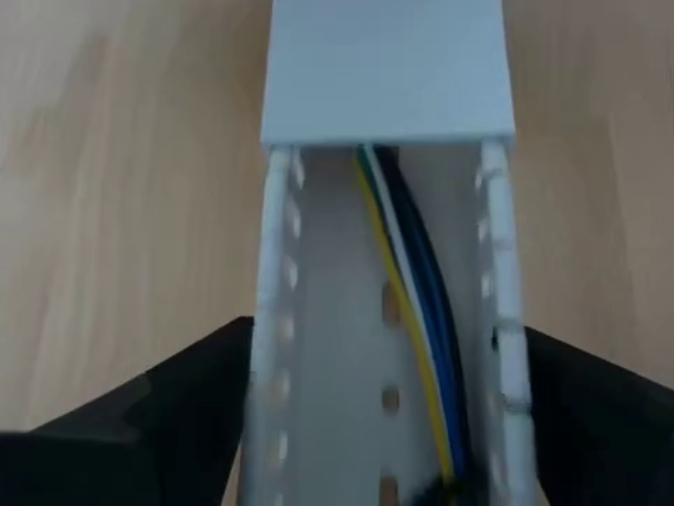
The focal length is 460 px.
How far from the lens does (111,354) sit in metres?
0.133

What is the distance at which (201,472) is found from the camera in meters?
0.073

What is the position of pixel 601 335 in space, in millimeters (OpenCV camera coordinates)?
(71, 22, 121)

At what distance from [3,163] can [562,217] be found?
18.4cm

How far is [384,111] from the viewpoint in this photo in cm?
9.8

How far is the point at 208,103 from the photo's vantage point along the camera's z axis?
0.513ft

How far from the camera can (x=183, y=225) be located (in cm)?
14.4

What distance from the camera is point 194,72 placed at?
0.161m

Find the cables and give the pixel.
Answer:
(413,301)

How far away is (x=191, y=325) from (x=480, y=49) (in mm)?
105

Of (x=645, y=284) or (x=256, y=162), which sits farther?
(x=256, y=162)

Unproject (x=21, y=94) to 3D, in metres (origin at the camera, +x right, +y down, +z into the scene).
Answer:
(-0.115, -0.058, 0.165)

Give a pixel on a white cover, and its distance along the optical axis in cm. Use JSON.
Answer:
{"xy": [385, 70], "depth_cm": 10.1}

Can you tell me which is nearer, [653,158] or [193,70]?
[653,158]

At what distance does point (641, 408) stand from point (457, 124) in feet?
0.200

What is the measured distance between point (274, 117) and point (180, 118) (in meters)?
0.070

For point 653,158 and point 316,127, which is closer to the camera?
point 316,127

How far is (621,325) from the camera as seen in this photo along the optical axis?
0.398 feet

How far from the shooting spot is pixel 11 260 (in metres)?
0.146
